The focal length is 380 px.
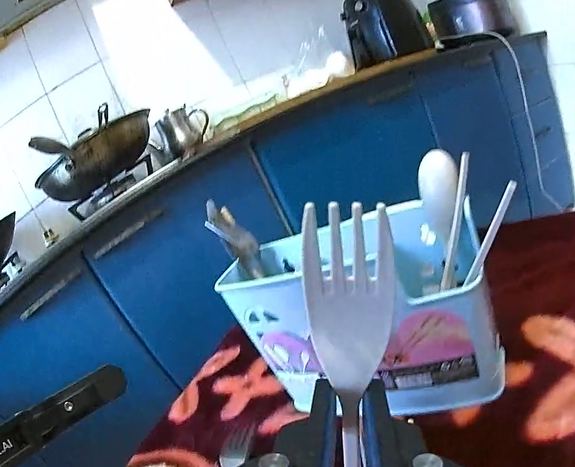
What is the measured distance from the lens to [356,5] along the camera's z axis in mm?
1048

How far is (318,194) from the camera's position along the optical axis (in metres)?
0.82

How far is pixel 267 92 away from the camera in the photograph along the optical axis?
126.3cm

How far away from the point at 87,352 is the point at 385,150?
786 mm

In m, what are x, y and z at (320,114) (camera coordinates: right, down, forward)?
(0.064, -0.259, 0.796)

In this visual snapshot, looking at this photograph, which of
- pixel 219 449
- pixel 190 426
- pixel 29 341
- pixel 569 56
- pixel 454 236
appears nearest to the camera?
pixel 454 236

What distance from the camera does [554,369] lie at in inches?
8.56

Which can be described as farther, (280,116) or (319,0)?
(319,0)

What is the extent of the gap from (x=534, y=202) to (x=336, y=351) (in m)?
1.38

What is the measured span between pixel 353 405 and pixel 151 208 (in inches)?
25.41

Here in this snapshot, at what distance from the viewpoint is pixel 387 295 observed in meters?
0.12

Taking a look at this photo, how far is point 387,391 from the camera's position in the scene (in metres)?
0.26

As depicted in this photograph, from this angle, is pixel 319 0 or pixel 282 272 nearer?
pixel 282 272

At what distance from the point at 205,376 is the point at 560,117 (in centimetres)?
156.1

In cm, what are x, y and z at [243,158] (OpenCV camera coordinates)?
(-8.9, -15.0, 74.3)

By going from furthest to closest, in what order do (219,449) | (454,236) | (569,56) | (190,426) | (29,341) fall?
(569,56) → (29,341) → (190,426) → (219,449) → (454,236)

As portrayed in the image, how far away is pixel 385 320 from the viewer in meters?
0.12

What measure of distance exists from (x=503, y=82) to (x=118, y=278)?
47.87 inches

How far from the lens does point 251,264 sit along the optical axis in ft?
1.05

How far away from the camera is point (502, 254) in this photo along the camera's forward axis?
0.38 meters

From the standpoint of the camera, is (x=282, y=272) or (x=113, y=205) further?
(x=113, y=205)

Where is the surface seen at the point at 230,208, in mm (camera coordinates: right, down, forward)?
(-112, -51, 745)

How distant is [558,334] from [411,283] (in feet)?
0.44
